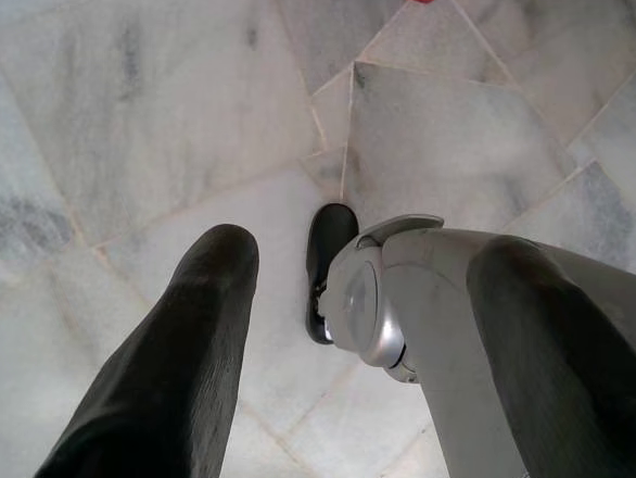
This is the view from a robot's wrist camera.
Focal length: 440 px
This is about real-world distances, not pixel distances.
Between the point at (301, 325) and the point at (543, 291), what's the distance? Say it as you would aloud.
Fifty-seven centimetres
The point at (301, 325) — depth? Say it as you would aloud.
Sixty-four centimetres
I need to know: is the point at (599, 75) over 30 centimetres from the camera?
Yes
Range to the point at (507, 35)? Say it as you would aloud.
Sixty-three centimetres
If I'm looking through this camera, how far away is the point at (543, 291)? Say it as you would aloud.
Eight centimetres
